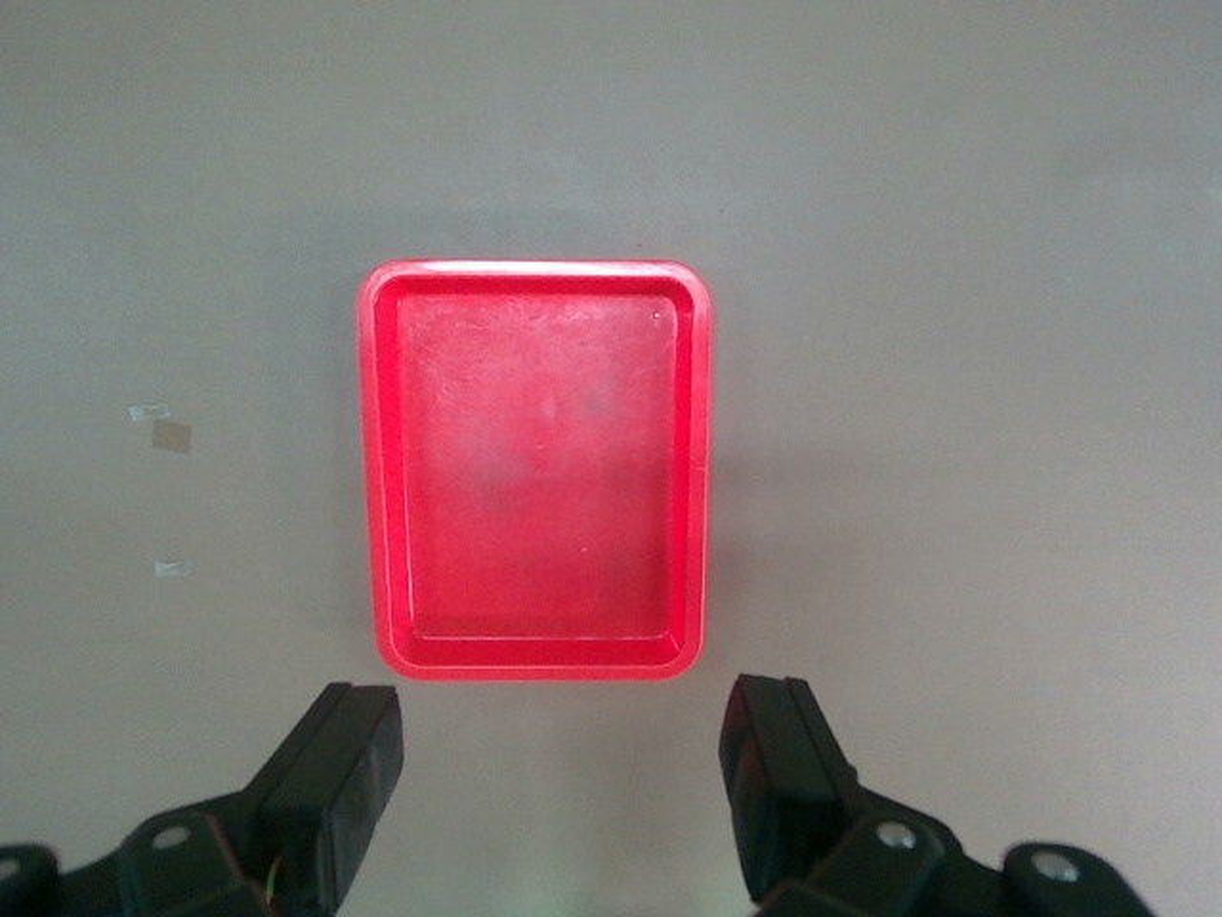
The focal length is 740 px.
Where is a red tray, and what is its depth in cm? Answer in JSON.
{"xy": [537, 390], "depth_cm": 58.7}
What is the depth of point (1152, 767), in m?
0.660
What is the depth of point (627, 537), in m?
0.610
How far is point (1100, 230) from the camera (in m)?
0.571
